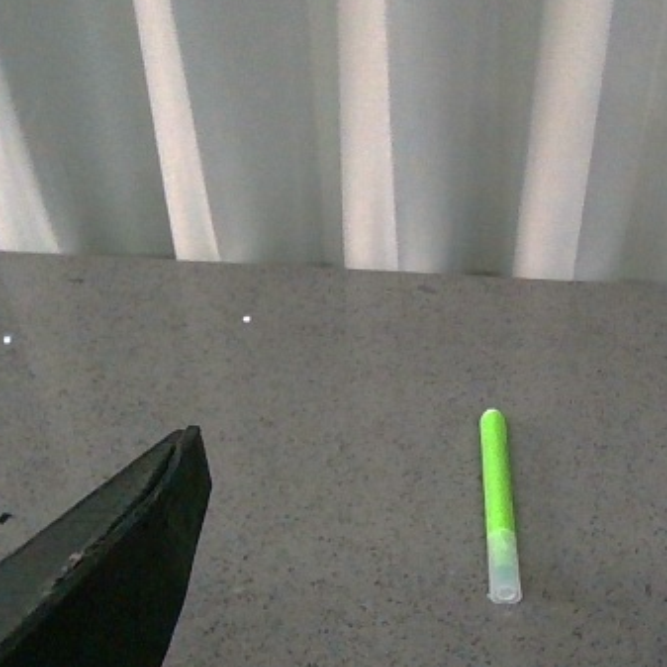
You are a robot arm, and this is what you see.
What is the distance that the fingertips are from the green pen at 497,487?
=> 0.357 m.
